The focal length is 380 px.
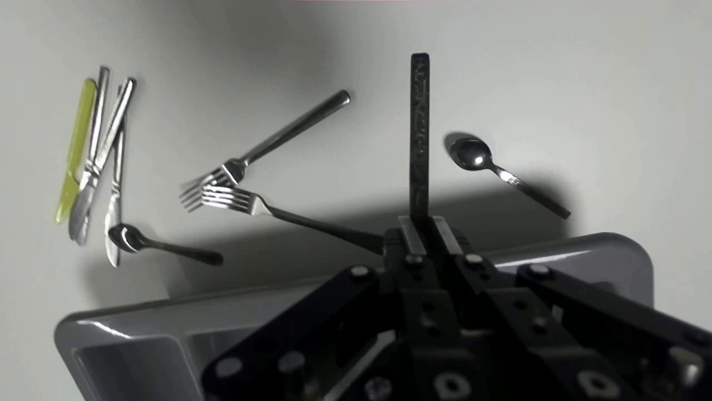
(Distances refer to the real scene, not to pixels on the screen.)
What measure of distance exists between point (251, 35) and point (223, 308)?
0.249m

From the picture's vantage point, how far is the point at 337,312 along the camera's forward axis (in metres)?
0.102

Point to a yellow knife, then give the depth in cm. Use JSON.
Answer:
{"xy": [79, 134], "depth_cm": 40.6}

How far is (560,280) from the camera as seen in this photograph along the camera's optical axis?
0.117 meters

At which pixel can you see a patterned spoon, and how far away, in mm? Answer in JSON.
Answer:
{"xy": [419, 134], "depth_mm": 165}

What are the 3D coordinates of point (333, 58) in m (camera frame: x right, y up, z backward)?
(-0.015, 0.131, -0.351)

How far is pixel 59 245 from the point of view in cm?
45.6

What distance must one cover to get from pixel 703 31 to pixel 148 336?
21.26 inches

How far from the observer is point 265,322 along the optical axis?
0.327m

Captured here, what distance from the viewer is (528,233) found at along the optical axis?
375mm

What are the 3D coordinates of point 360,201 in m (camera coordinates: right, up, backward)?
(0.010, -0.001, -0.388)

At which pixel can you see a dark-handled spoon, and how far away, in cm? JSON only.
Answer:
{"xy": [167, 246], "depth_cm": 43.2}

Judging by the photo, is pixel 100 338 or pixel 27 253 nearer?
pixel 100 338

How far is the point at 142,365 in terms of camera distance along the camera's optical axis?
17.23 inches

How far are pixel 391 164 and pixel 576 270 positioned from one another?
179 mm

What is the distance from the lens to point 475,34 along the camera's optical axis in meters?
0.329

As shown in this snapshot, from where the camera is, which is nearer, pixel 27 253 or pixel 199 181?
pixel 199 181

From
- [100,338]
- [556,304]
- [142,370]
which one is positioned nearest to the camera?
[556,304]

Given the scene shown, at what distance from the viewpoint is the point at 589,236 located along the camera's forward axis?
27.7 cm

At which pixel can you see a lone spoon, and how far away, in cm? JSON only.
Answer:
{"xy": [504, 176], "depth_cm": 35.9}

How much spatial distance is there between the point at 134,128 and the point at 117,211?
0.100 meters
